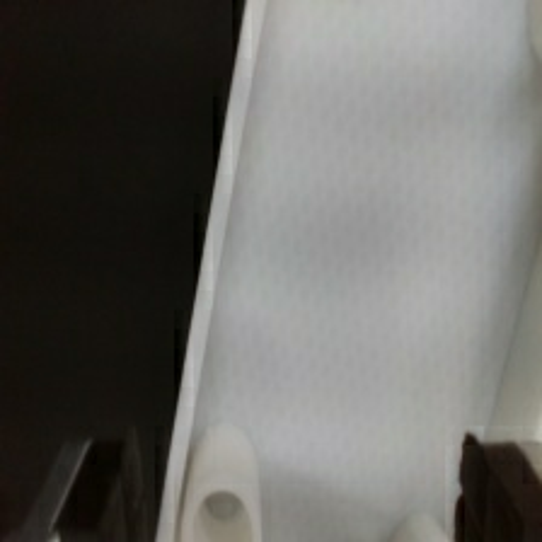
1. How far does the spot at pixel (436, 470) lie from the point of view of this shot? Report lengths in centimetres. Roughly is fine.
Its depth is about 19 cm.
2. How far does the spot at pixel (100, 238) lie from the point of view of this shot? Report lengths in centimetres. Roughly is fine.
Its depth is about 16 cm.
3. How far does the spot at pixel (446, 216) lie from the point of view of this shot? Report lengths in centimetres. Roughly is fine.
Its depth is about 17 cm.
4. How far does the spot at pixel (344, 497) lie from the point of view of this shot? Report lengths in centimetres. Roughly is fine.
Its depth is about 19 cm.
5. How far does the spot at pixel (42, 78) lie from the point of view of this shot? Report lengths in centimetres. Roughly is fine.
Its depth is about 15 cm.
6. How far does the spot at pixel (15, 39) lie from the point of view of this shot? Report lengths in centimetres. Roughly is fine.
Its depth is about 15 cm.
